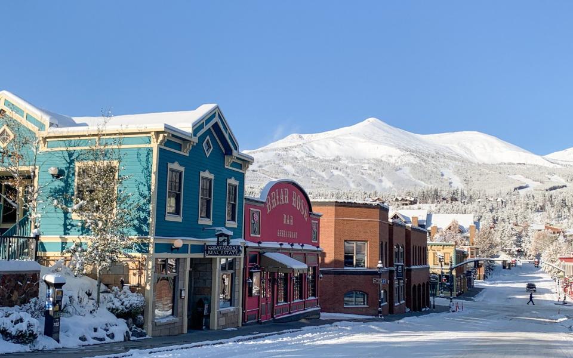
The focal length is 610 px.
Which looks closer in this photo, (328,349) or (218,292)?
(328,349)

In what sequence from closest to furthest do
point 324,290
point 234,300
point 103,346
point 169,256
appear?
point 103,346 < point 169,256 < point 234,300 < point 324,290

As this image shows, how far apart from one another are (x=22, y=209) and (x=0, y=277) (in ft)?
25.2

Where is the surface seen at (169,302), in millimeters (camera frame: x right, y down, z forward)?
(-4392, 4638, 22750)

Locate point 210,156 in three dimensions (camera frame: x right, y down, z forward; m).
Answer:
(-3.19, -0.95, 25.70)

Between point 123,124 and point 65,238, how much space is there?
4937 mm

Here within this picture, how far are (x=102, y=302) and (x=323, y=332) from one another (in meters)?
10.1

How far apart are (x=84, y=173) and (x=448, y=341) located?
15.9 m

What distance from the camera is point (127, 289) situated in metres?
21.3

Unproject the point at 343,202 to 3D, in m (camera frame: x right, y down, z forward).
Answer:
(4.06, 1.68, 43.22)

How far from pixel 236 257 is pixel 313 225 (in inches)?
467

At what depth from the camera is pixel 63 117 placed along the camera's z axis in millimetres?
24656

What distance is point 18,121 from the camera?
23.6 meters

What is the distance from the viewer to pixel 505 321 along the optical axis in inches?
1799

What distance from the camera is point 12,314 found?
15961mm

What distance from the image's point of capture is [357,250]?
4391 cm

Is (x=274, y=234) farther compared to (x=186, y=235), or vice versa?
(x=274, y=234)

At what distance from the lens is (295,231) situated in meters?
34.7

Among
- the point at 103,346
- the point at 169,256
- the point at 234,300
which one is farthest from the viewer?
the point at 234,300

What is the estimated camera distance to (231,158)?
88.6 ft

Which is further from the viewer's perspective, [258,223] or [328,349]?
[258,223]

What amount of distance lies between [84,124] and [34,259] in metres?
6.56

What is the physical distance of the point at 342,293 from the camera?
43.1 meters
